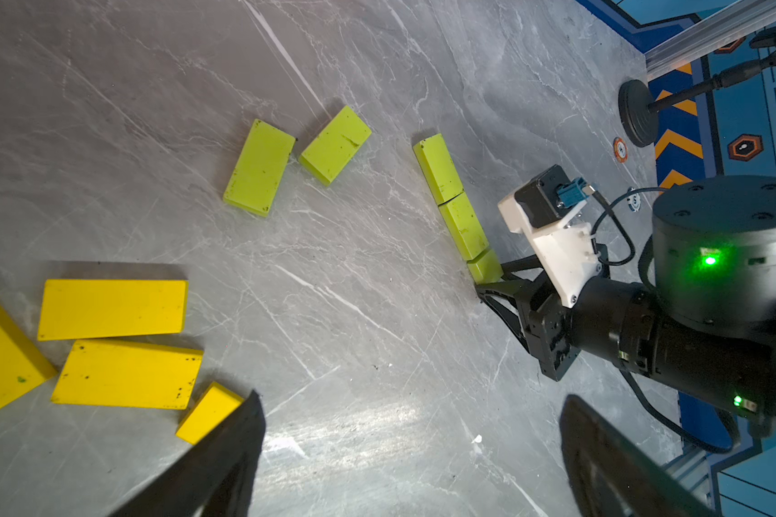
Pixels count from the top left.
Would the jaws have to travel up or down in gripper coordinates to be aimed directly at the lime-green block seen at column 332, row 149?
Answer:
up
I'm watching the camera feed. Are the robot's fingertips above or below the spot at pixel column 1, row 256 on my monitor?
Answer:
below
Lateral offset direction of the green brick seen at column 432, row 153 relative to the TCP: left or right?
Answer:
right
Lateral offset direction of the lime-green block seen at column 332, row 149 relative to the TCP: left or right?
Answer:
left
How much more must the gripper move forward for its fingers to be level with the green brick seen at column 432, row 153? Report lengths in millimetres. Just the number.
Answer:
238
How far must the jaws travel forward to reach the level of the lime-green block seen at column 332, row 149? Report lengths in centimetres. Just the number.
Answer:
18.8
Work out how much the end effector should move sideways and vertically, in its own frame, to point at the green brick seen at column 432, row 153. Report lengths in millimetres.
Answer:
17 to the right, 25 up
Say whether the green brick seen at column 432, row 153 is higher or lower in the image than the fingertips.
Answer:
higher
